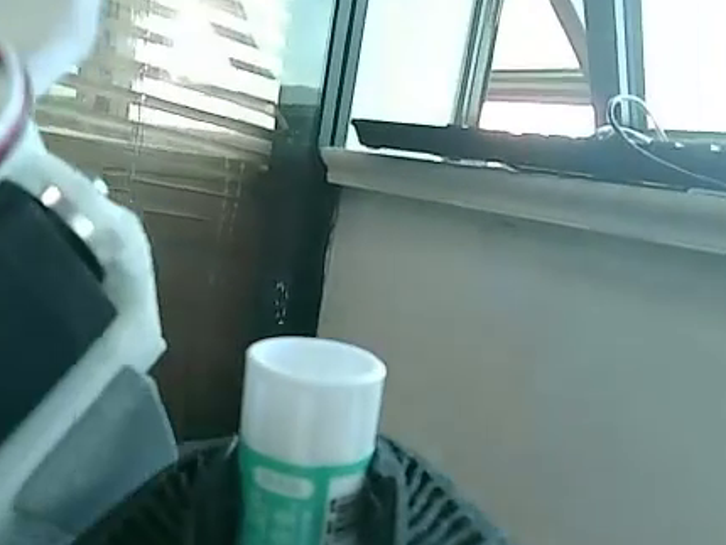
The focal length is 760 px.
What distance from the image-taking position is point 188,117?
651 millimetres

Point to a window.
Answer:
(725, 7)

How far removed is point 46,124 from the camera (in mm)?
582

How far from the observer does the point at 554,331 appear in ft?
1.72

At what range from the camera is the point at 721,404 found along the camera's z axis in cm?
43.8

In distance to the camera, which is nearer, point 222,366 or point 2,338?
point 2,338

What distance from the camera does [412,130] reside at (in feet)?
1.86

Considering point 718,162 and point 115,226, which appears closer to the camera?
point 115,226

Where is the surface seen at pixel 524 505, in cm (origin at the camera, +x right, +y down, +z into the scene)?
(11.5, 16.6, 54.1)

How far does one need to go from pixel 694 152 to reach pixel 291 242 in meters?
0.38

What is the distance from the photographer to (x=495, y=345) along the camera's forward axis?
0.56 m

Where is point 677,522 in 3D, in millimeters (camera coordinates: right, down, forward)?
(188, 150, 456)

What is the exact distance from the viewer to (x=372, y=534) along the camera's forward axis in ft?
0.38

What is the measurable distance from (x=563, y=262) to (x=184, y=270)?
0.33 m

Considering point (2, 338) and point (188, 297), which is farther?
point (188, 297)

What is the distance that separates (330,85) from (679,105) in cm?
41.9

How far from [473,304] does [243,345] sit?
24.4 cm

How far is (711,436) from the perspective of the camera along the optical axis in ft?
1.45
